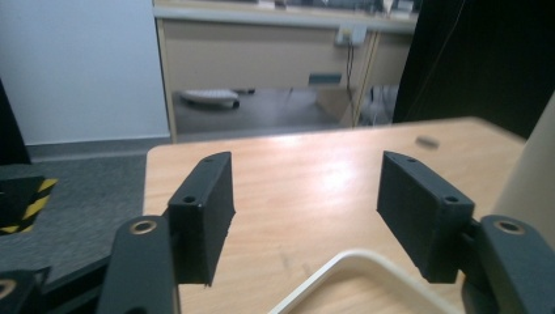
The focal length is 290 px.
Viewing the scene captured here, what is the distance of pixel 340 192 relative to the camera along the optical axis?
43.4 cm

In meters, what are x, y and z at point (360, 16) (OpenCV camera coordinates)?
(0.464, -0.793, 1.594)

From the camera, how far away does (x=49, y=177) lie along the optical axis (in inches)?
51.50

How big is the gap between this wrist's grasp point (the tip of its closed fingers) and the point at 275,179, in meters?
0.335

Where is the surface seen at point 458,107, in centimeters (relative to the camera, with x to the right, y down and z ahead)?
(104.1, -28.3, 162.7)

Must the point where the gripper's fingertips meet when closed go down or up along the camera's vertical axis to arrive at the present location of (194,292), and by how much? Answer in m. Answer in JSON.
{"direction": "down", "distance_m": 0.126}

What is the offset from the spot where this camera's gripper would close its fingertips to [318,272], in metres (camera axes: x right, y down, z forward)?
(0.030, 0.105, 0.160)

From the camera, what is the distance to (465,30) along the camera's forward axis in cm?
140.4

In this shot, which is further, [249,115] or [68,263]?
[249,115]

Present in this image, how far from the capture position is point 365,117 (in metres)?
2.169

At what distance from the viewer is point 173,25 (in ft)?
4.317

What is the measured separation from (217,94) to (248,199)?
69.85 inches

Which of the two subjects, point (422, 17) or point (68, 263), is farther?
point (422, 17)

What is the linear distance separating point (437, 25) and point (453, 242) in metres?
1.706

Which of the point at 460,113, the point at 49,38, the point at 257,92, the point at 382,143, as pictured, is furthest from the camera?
the point at 257,92

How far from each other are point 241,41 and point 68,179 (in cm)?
105.8

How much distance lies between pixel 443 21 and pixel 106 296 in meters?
1.759

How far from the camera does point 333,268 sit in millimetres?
289

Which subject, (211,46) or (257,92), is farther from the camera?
(257,92)

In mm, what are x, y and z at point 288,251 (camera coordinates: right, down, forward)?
(12, 111, 331)

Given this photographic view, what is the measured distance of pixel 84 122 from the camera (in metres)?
1.391

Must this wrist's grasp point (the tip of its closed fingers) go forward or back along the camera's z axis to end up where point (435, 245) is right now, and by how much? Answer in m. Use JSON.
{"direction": "back", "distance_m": 0.041}

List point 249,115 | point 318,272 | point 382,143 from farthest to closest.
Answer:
point 249,115 → point 382,143 → point 318,272

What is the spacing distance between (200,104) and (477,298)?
220.9 cm

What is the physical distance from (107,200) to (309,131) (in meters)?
1.257

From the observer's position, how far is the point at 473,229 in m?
0.070

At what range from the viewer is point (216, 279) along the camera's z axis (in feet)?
0.961
